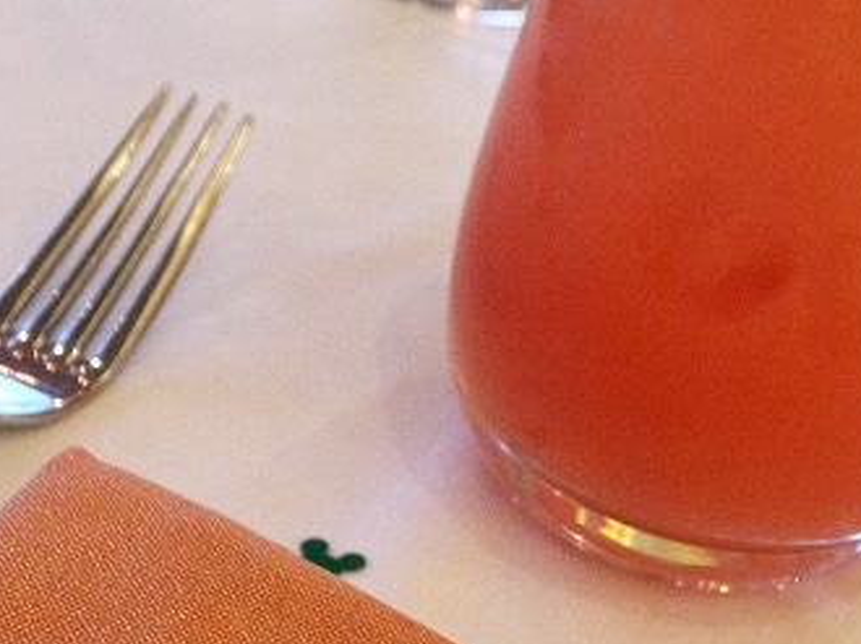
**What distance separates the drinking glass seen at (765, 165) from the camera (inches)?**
Around 13.5 inches.

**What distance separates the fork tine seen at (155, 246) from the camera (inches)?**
Around 16.3 inches.

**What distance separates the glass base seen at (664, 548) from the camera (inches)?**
Around 14.6 inches.

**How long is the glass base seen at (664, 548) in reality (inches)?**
It's 1.9 inches long.

